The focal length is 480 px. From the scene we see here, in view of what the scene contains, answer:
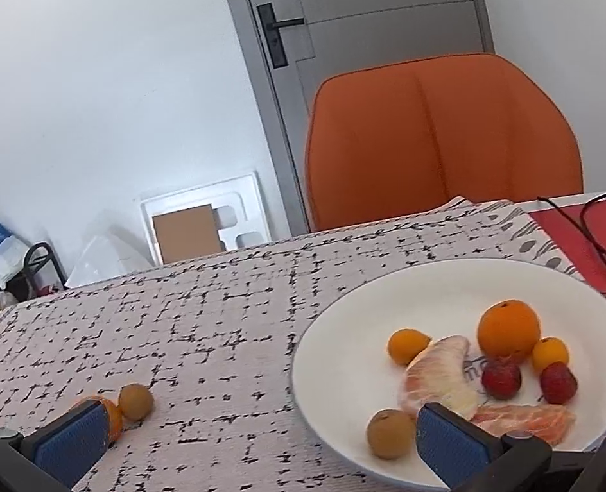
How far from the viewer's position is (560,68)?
45.15 inches

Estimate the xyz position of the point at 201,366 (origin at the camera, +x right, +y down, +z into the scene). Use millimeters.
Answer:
(-79, 94, 360)

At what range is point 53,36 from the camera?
154.0 cm

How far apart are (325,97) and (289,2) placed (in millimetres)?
977

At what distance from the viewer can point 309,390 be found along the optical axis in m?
0.27

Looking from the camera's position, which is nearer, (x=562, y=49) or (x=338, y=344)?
(x=338, y=344)

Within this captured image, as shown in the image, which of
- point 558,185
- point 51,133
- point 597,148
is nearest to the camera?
point 558,185

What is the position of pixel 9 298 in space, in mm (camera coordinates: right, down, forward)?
(-1264, 206, 1786)

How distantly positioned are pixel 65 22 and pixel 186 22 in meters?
0.48

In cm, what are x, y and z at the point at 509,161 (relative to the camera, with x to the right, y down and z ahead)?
(35.7, -15.0, 76.8)

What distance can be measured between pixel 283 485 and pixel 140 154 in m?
1.69

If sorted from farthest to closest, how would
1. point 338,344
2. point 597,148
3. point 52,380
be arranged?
point 597,148 > point 52,380 > point 338,344

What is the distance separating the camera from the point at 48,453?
86 millimetres

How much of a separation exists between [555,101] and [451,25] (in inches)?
20.42

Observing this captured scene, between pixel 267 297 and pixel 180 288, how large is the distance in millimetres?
119

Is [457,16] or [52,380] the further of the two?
[457,16]

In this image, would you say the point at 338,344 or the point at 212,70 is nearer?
the point at 338,344

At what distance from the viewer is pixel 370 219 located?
29.40 inches

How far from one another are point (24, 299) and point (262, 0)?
60.97 inches

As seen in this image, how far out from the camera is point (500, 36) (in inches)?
58.10

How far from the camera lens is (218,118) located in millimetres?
1691

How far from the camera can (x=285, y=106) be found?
5.477 ft

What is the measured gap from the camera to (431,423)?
11.4 cm
